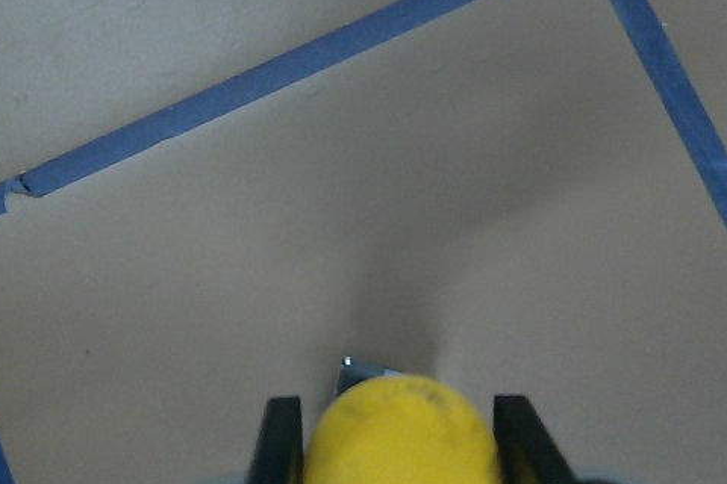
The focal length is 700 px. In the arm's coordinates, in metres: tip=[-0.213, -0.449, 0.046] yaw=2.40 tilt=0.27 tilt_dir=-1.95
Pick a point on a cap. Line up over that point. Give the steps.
Cap: at (400, 465)
Where the gripper would land: (395, 439)
Offset right in the picture ≈ 0.001 m
Offset up in the picture ≈ -0.004 m
Picture right, in the arm's axes = (cos(yaw), sin(yaw)) = (cos(2.40), sin(2.40)) = (-0.737, 0.675)
Picture up, in the arm's axes = (-sin(yaw), cos(yaw)) = (-0.675, -0.737)
Move = offset right × picture right + offset up × picture up = 0.001 × (-0.737, 0.675) + (-0.004) × (-0.675, -0.737) = (0.002, 0.004) m
Target = tip + move = (-0.213, -0.449) + (0.002, 0.004) = (-0.211, -0.445) m
Distance to move = √(0.002² + 0.004²) = 0.004 m
Lined up before moving (within 0.02 m)? 0.004 < 0.02, so yes
